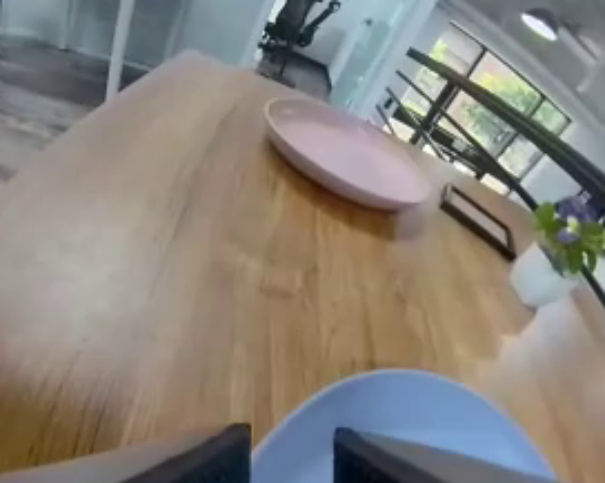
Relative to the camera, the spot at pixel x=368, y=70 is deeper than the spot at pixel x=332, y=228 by 2.35 metres.
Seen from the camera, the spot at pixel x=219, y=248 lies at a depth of 0.26 metres.
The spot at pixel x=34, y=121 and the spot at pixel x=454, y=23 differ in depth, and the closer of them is the spot at pixel x=34, y=121.
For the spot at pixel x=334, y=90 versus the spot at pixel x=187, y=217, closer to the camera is the spot at pixel x=187, y=217.
